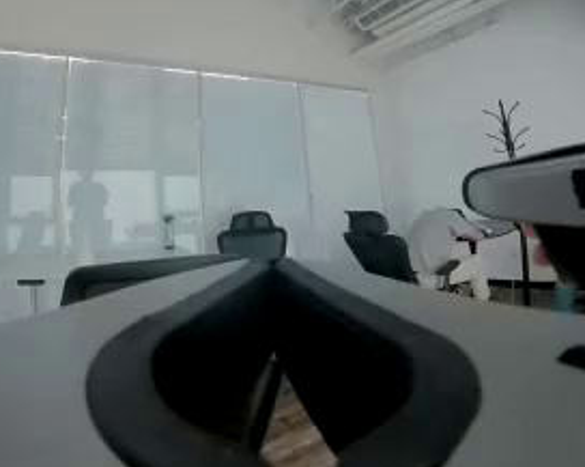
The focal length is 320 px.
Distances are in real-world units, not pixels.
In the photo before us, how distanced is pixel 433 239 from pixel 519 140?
1436 millimetres

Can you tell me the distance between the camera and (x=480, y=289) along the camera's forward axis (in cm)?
275.1

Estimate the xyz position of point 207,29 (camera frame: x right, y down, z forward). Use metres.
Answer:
(-0.811, -1.868, 2.540)

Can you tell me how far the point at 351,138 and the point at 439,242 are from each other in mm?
1699

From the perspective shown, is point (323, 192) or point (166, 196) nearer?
point (166, 196)

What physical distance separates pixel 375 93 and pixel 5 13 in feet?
13.528

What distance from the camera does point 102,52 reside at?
205.8 cm

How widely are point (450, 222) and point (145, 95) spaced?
106.11 inches

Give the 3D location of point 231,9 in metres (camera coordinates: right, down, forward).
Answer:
(-0.619, -2.193, 2.656)

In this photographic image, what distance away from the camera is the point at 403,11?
2.748 metres

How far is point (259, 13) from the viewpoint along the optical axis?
2.843m

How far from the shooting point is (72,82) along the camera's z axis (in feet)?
6.480

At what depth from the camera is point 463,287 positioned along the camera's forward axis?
9.422 ft

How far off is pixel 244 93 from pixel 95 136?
140.8 cm

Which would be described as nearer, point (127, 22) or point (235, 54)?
point (127, 22)

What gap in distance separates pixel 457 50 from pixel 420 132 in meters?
1.061

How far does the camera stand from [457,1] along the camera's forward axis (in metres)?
2.399

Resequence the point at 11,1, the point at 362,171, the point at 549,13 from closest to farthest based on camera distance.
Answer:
the point at 11,1 < the point at 549,13 < the point at 362,171

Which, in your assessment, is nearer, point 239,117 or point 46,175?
point 46,175

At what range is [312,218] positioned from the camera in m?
3.387

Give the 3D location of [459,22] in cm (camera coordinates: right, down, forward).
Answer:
(198.3, -223.7, 292.5)

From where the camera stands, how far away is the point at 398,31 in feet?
9.928

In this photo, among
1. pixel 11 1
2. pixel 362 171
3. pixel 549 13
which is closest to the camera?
pixel 11 1
